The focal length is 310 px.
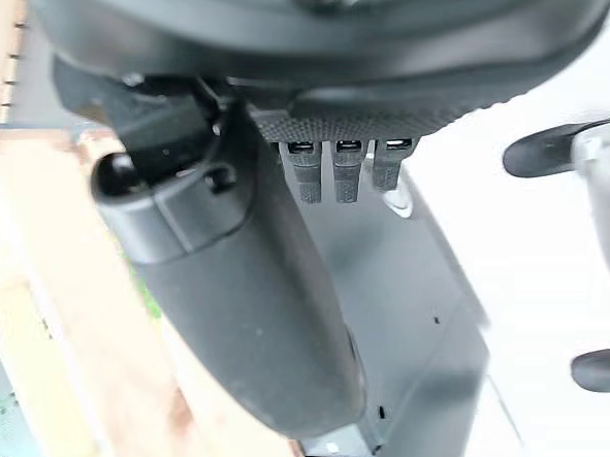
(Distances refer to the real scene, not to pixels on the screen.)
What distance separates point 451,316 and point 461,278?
98mm

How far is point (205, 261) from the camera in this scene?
6.3 cm

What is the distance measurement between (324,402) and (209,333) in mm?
46

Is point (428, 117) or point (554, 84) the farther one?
point (554, 84)

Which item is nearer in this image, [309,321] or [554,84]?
[309,321]

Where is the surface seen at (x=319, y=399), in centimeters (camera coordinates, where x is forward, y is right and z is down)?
(9.3, 0.4, 5.1)

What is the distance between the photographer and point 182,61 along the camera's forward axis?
5.1cm

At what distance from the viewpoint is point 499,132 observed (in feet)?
1.728

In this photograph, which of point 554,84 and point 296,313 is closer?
point 296,313

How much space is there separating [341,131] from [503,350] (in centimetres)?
68.6

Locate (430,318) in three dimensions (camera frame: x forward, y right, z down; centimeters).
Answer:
(49.0, 20.1, 14.3)

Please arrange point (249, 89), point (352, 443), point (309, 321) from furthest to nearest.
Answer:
1. point (352, 443)
2. point (309, 321)
3. point (249, 89)

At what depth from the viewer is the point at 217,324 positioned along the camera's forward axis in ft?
0.229

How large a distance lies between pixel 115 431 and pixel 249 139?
30.4cm

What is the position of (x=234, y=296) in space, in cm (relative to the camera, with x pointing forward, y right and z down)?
(6.8, -1.5, 1.5)

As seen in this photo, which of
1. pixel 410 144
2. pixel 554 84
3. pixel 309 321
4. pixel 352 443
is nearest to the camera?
pixel 309 321

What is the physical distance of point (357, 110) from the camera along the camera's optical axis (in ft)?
0.227

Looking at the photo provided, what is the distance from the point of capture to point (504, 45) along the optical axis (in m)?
0.049

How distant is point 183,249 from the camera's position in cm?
6.1

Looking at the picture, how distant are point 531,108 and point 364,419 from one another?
0.520 m

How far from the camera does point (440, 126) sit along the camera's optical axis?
3.02 inches

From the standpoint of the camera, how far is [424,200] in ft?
2.031

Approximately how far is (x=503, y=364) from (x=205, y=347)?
708mm
